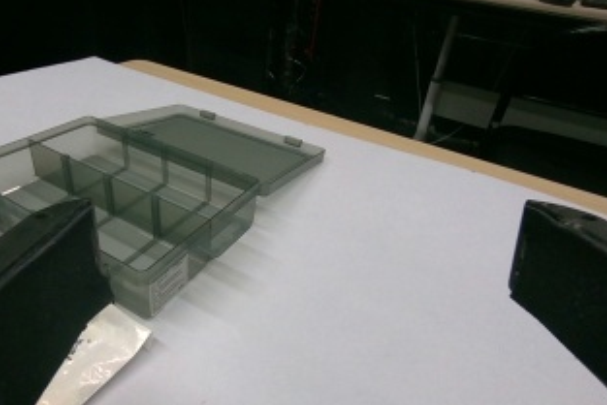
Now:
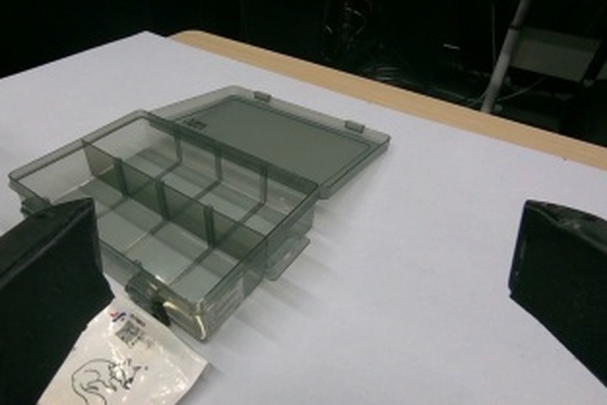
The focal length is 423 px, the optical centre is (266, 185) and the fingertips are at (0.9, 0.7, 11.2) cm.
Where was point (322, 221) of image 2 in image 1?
[262, 218]
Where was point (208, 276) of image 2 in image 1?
[151, 260]
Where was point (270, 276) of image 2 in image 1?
[213, 254]
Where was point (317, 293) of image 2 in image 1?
[257, 276]
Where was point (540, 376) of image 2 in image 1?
[454, 339]
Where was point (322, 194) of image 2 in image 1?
[262, 190]
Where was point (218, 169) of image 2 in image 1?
[164, 172]
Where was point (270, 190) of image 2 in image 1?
[214, 190]
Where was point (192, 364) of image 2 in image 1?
[135, 336]
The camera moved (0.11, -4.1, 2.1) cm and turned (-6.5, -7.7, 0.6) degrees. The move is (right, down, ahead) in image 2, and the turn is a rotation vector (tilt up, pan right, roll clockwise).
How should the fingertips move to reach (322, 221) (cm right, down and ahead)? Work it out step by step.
In image 1: (262, 218)
Lens distortion: small
With the camera's turn undone = (262, 218) rotated by (6.5, 7.7, -0.6) degrees = (319, 170)
Shift in y = 170 - 221 = -51 px
Pixels from centre = 170 - 185 = -15 px
Depth = (focal length · move down - pixels from centre · move ahead) / shift = (423 · (-4.1) - (-15) · 2.1) / (-51) = (-1734.3 - (-31.5)) / (-51) = -1702.8 / (-51) = 33.4 cm
Right of the camera = (x - centre x) · depth / focal length = (322 - 266) · 33.4 / 423 = 4.4 cm
Down from the camera = (y - centre y) · depth / focal length = (221 - 185) · 33.4 / 423 = 2.8 cm
From the fingertips = (right, down, depth) - fingertips = (4.4, 2.8, 33.4) - (0.9, 0.7, 11.2) = (3.5, 2.1, 22.2) cm
Would closing now pinch that exact spot? no
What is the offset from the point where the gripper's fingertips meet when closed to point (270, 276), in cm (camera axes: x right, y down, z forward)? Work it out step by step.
In image 1: (213, 254)
Lens distortion: small
With the camera's turn undone = (213, 254) rotated by (6.5, 7.7, -0.6) degrees = (271, 205)
Shift in y = 205 - 276 = -71 px
Pixels from centre = 205 - 185 = 20 px
Depth = (focal length · move down - pixels from centre · move ahead) / shift = (423 · (-4.1) - 20 · 2.1) / (-71) = (-1734.3 - 42) / (-71) = -1776.3 / (-71) = 25.0 cm
Right of the camera = (x - centre x) · depth / focal length = (270 - 266) · 25.0 / 423 = 0.2 cm
Down from the camera = (y - centre y) · depth / focal length = (276 - 185) · 25.0 / 423 = 5.4 cm
From the fingertips = (right, down, depth) - fingertips = (0.2, 5.4, 25.0) - (0.9, 0.7, 11.2) = (-0.7, 4.7, 13.8) cm
Would closing now pinch that exact spot? no
